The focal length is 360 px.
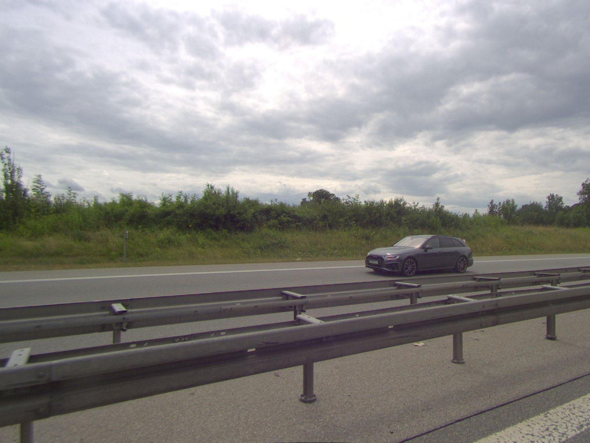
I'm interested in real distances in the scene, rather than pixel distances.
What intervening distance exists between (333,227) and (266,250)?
6838 mm

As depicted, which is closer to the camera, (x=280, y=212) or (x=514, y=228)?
(x=280, y=212)

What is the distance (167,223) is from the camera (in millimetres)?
20675

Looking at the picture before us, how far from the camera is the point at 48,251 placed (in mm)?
16225

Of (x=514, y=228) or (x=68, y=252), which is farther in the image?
(x=514, y=228)

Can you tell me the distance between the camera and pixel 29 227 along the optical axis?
17.5 m

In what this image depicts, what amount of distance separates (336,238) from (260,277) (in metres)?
13.2

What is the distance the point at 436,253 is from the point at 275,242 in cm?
1030

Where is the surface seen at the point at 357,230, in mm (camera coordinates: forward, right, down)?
(25682, 4476, 588)

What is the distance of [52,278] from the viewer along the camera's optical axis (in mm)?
10338

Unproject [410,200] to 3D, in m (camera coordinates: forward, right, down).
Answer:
(30.63, 9.94, -1.74)

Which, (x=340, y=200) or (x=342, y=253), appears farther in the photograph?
(x=340, y=200)

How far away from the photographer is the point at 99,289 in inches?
355

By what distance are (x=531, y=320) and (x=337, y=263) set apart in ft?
30.9

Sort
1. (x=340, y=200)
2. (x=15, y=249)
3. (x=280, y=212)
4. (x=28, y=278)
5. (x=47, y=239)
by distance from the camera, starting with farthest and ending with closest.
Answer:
(x=340, y=200)
(x=280, y=212)
(x=47, y=239)
(x=15, y=249)
(x=28, y=278)

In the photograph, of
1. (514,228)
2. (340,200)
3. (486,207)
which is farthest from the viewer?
(486,207)

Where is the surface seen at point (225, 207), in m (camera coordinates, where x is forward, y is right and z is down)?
(21.79, -4.08, -0.80)

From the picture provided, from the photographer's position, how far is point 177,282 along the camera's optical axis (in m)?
10.1

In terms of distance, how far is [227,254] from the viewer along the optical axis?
1911 centimetres

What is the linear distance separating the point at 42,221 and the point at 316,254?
13339 mm

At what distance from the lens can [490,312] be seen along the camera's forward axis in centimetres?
389

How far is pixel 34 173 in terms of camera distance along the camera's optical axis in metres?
20.8

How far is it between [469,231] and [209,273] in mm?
26469
